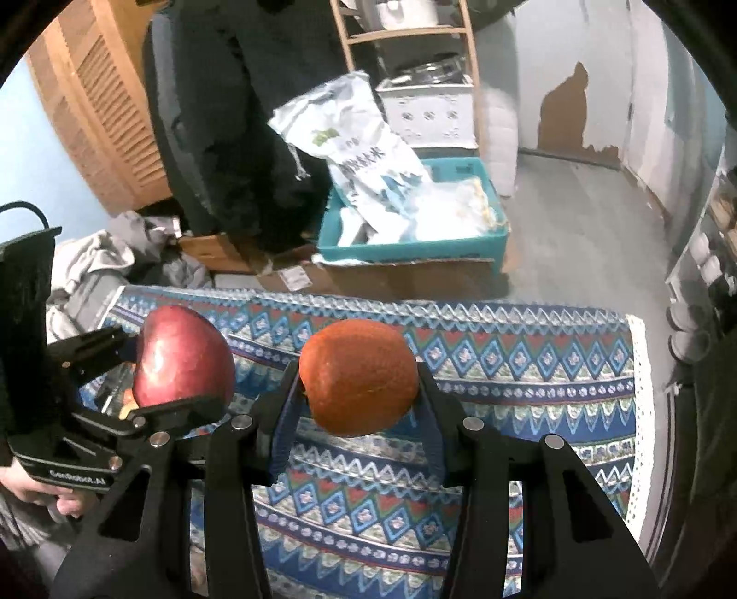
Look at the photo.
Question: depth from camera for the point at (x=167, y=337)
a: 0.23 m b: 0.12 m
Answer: b

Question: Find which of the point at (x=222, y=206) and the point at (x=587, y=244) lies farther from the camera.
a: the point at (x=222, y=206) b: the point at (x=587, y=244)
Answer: b

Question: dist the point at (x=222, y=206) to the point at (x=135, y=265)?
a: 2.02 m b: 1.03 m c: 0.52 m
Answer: c

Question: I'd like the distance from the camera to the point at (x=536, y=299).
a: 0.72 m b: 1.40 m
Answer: a

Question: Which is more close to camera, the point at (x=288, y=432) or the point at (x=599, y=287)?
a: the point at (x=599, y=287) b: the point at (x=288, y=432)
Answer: b

